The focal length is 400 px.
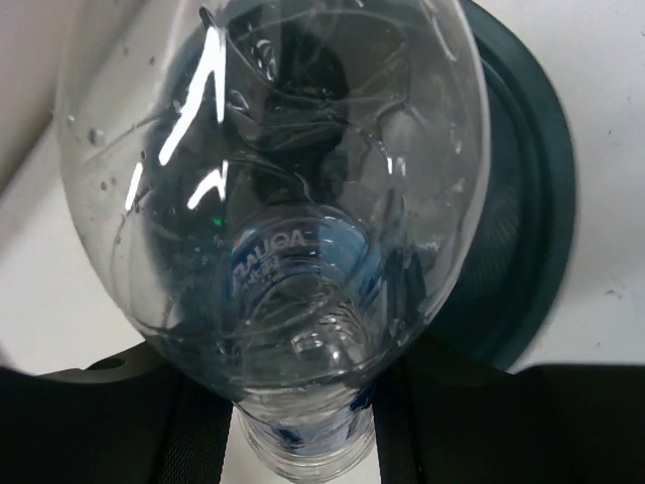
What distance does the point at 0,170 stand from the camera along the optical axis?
0.61m

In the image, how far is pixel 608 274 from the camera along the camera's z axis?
371mm

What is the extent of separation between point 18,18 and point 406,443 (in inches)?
22.01

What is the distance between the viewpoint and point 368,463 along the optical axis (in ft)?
1.74

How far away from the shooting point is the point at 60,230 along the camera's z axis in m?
0.64

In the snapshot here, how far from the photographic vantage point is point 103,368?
77mm

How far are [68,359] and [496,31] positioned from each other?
0.84 meters

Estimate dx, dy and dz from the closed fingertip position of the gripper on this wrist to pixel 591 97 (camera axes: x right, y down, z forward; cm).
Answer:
(24.2, -14.9, 19.3)

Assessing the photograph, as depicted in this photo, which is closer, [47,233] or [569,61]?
[569,61]

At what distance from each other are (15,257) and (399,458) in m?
0.84

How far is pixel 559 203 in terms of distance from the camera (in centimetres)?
15.3

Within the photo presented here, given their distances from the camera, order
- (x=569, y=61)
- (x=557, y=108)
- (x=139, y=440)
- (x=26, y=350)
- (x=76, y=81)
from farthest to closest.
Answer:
1. (x=26, y=350)
2. (x=76, y=81)
3. (x=569, y=61)
4. (x=557, y=108)
5. (x=139, y=440)

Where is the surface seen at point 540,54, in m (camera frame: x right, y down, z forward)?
(0.195, -0.173, 0.349)

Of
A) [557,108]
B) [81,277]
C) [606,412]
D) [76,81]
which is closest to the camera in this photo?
[606,412]

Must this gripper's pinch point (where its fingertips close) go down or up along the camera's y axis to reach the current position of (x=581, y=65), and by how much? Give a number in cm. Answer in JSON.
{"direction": "up", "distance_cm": 17.6}

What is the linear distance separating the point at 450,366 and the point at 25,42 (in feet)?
1.89

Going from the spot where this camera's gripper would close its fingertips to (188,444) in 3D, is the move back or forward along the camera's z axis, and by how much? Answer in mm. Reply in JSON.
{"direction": "back", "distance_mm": 66}

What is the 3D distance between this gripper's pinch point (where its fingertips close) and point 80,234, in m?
0.59

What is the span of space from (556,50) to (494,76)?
0.26m

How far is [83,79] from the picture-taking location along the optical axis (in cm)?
48.2

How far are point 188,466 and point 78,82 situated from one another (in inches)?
21.89

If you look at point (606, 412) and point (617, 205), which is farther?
point (617, 205)

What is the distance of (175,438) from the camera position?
0.08 m

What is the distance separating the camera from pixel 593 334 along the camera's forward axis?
38.9 cm

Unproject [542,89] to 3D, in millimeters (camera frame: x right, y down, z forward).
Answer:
(83, -60, 148)

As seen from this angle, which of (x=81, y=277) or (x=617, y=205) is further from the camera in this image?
(x=81, y=277)

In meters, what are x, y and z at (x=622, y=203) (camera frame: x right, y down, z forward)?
(0.271, -0.041, 0.353)
